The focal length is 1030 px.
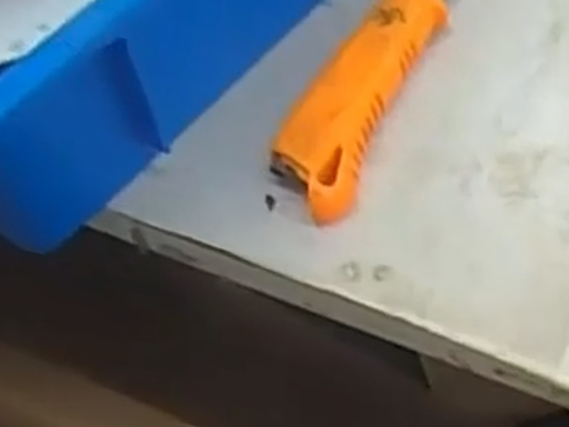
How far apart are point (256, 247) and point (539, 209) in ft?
0.375

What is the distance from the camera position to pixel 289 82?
0.486 m

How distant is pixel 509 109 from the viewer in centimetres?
44.0

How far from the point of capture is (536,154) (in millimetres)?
423

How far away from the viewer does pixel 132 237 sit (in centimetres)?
44.5

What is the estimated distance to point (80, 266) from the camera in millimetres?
576

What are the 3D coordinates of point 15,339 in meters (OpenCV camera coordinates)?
(-0.136, 0.067, 0.578)

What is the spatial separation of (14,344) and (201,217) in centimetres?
19.0

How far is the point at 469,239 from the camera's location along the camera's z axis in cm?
40.8

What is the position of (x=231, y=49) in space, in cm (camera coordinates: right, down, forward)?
(-2.0, -6.8, 44.7)

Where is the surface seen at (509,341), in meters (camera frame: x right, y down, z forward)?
(0.084, 0.048, 0.377)

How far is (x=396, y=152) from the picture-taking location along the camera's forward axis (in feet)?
1.435

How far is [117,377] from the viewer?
560 millimetres

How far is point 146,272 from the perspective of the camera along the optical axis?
1.860ft
